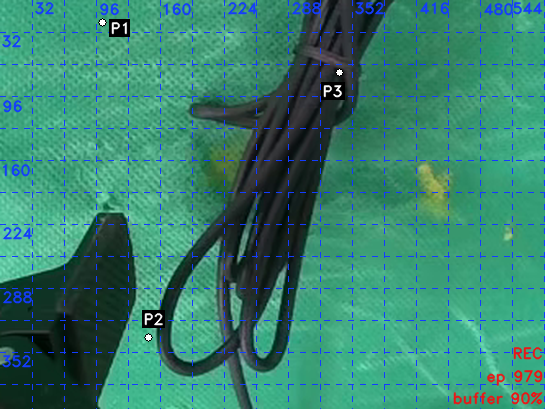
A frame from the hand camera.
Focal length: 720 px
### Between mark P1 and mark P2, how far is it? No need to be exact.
77 mm

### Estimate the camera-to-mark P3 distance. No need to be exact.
157 mm

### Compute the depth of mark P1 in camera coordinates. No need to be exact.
155 mm

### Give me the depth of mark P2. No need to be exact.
179 mm

